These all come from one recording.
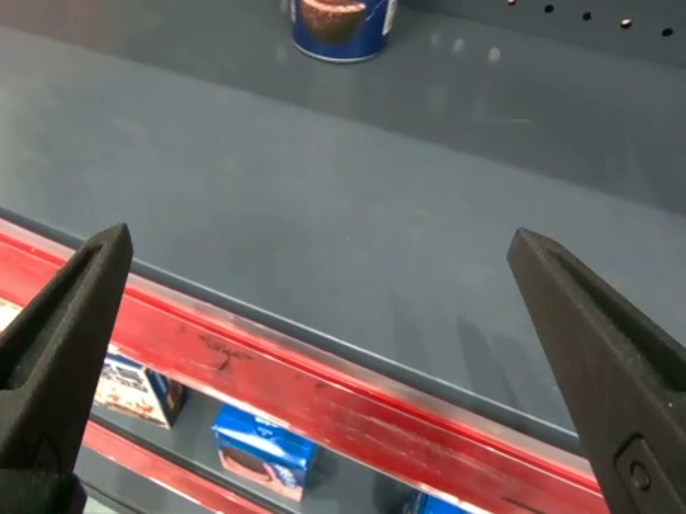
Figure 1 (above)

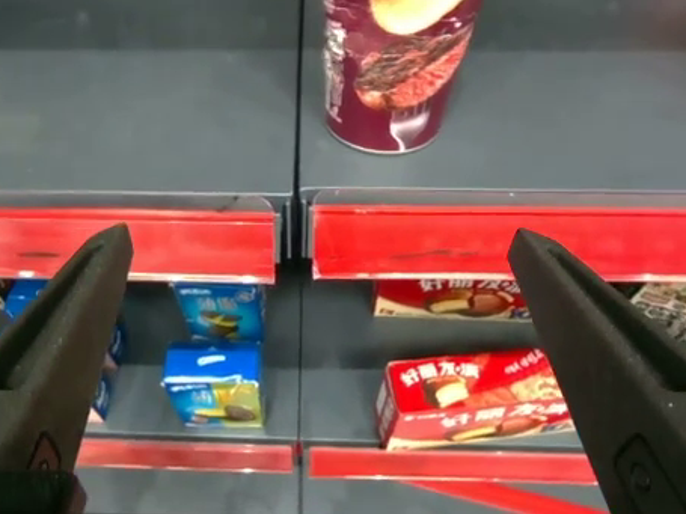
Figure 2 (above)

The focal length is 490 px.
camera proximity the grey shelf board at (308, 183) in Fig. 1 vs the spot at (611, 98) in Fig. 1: The grey shelf board at (308, 183) in Fig. 1
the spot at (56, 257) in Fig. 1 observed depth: 0.213 m
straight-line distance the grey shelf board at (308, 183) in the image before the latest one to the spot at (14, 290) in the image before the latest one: 0.154 m
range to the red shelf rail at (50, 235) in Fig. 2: 0.245 m
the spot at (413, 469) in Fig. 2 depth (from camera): 0.561 m
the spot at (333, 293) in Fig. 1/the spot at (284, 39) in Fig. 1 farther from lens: The spot at (284, 39) in Fig. 1
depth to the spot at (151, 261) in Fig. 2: 0.253 m
